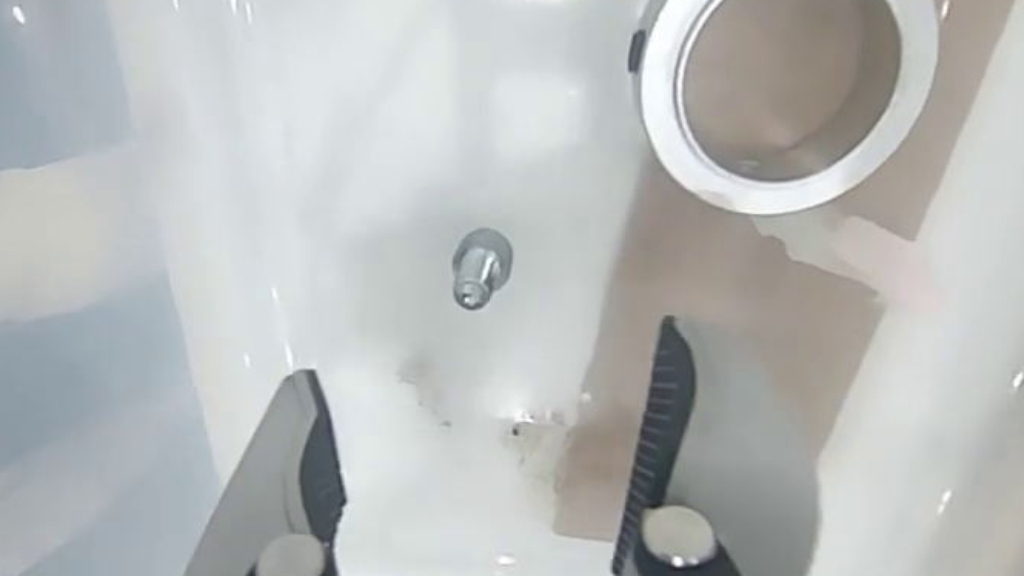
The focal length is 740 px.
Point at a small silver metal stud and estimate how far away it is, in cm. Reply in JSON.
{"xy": [481, 267], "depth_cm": 16.0}
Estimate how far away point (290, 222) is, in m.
0.16
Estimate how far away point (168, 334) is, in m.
0.17
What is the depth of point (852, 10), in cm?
13.0
